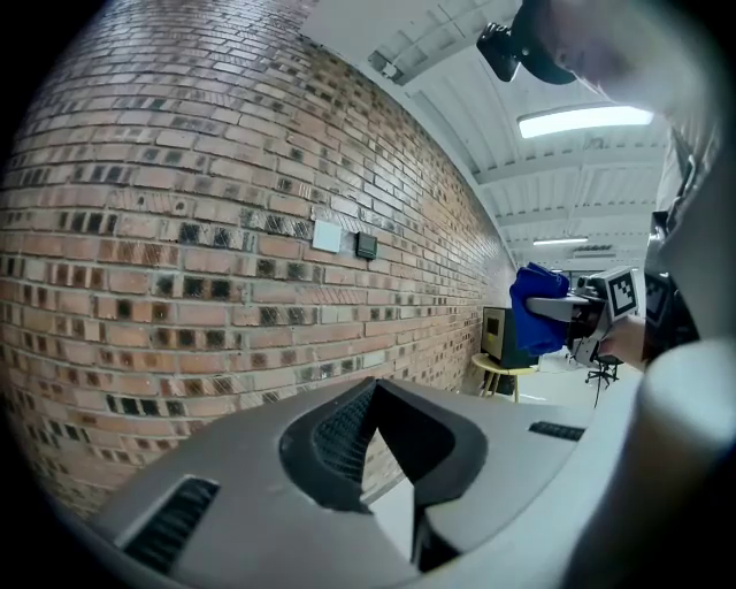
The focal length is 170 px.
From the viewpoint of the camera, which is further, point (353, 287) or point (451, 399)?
point (353, 287)

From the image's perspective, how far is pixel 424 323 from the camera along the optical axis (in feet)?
3.002

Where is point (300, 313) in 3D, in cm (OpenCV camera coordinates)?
(-19.8, 5.5, 47.6)

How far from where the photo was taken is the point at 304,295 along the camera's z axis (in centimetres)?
48.1

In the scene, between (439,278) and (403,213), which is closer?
(403,213)

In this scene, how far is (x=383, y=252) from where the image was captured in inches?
27.13

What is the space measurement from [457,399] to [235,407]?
54.2cm

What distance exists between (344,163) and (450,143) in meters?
1.654

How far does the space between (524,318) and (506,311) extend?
1241 millimetres

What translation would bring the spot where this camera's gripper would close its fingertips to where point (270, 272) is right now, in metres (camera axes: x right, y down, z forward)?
(-0.268, -0.112, 0.307)

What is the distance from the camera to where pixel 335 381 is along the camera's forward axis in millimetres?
553

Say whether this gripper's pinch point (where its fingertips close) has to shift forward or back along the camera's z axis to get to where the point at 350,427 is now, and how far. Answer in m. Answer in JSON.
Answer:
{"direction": "back", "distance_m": 0.035}

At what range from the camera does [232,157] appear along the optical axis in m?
0.312

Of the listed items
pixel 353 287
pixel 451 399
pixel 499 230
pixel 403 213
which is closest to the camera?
pixel 451 399

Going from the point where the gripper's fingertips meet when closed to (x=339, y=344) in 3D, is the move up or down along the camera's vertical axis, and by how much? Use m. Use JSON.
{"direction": "down", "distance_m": 0.115}

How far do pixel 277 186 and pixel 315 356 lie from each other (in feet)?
1.677

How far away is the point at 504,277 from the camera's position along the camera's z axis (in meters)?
2.976

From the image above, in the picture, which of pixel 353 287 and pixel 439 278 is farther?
pixel 439 278

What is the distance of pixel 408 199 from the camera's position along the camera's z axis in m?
0.799

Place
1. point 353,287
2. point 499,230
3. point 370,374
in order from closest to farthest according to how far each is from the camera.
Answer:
point 353,287 → point 370,374 → point 499,230

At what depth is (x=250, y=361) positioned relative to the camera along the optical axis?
381 millimetres

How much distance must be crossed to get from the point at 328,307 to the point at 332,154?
0.538m

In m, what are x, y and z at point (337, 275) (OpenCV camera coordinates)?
(-0.105, -0.061, 0.553)

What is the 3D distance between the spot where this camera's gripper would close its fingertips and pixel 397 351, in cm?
70.0

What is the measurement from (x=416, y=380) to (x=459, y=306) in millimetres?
686

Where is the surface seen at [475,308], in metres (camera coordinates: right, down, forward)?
(1.045, 0.145, 1.565)

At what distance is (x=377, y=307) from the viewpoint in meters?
0.676
